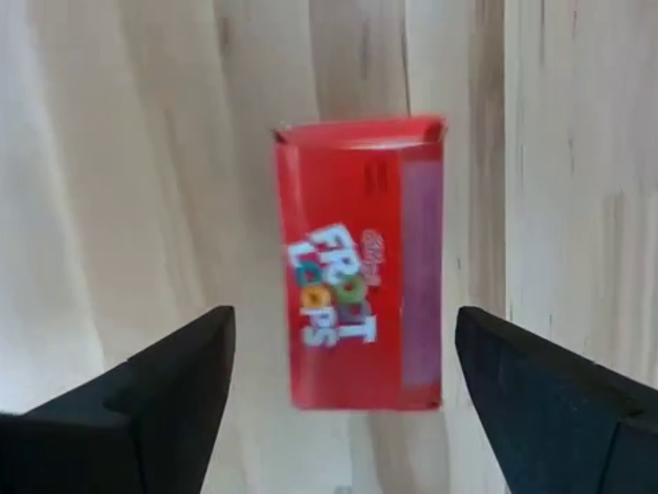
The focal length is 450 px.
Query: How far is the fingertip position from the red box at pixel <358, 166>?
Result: ~4.0 centimeters.
